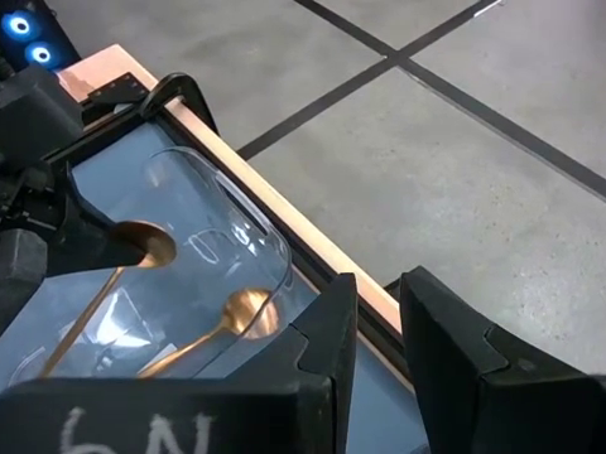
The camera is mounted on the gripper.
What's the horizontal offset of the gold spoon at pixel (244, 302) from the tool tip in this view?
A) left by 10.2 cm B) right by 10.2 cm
A)
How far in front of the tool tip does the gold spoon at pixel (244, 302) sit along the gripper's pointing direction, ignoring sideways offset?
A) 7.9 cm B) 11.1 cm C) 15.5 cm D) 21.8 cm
D)
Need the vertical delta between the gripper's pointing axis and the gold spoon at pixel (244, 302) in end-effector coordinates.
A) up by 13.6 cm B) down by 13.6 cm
B)
